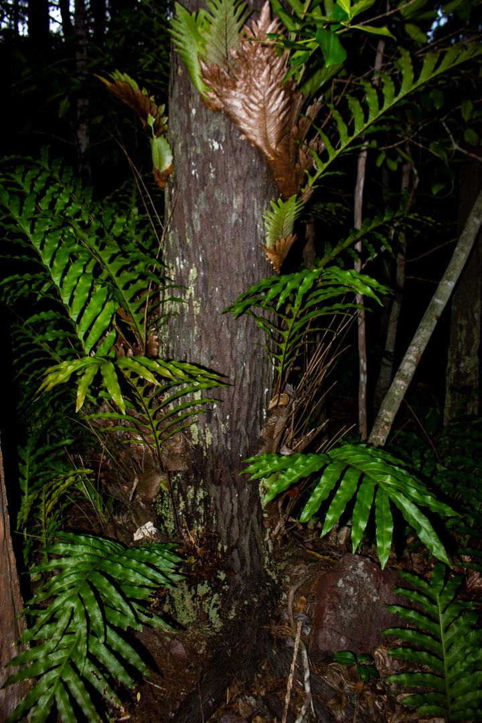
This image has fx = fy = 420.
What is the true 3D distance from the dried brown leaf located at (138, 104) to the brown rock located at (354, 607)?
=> 199.9 cm
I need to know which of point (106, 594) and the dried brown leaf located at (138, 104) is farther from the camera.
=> The dried brown leaf located at (138, 104)
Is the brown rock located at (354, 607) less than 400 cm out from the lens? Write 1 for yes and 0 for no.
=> 1
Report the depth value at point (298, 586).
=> 165.5 cm
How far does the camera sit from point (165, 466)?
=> 157.1 cm
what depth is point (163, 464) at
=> 156.6 cm
